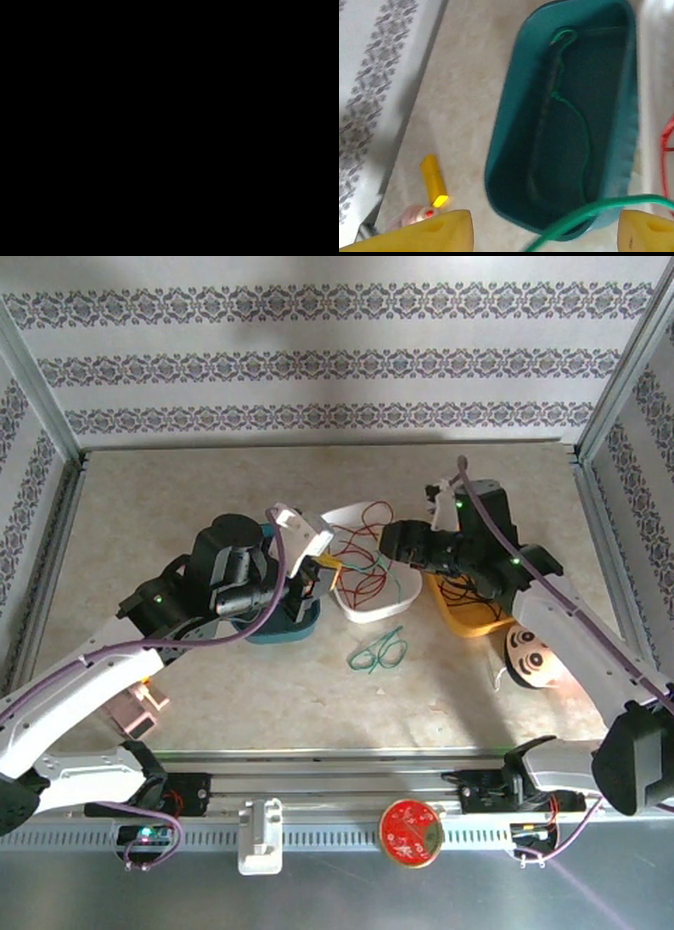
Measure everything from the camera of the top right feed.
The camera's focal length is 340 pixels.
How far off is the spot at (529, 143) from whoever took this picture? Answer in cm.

43 centimeters.

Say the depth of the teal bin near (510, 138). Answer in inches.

16 inches.

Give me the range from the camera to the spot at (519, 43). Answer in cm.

41 centimeters.

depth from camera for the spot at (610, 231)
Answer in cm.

33 centimeters.

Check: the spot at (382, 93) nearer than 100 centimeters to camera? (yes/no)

Yes.

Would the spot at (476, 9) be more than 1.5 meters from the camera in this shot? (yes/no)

No.

